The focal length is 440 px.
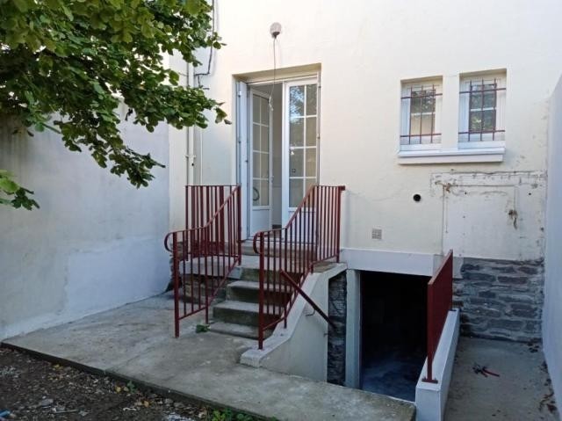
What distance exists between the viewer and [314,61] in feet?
18.2

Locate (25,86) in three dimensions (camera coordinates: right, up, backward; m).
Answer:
(-1.65, 0.80, -2.87)

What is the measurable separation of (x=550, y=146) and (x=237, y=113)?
380 cm

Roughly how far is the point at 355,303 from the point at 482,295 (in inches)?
56.7

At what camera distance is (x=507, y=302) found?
464 cm

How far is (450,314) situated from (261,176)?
3.23m

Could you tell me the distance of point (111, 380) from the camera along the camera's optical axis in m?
3.48

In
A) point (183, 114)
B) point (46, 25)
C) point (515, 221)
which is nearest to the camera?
point (46, 25)

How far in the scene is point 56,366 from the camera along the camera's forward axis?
3.76 metres

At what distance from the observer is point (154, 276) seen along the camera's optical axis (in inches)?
235

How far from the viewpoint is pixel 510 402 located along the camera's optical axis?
11.1 ft

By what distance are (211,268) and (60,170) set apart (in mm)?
1937

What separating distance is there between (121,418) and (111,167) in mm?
3069

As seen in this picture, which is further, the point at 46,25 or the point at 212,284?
the point at 212,284

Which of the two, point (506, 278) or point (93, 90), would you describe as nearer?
point (93, 90)

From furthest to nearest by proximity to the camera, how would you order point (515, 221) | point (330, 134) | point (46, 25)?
1. point (330, 134)
2. point (515, 221)
3. point (46, 25)

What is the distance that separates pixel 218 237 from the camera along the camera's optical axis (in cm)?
515

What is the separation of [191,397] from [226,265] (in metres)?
2.27

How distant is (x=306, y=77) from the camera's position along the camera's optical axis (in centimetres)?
587

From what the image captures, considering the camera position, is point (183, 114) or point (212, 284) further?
point (212, 284)

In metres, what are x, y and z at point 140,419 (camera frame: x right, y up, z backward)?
(-0.93, -1.38, -2.93)

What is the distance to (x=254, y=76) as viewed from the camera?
6.11 meters

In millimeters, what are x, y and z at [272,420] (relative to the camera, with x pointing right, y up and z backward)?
(-51, -1292, -2729)
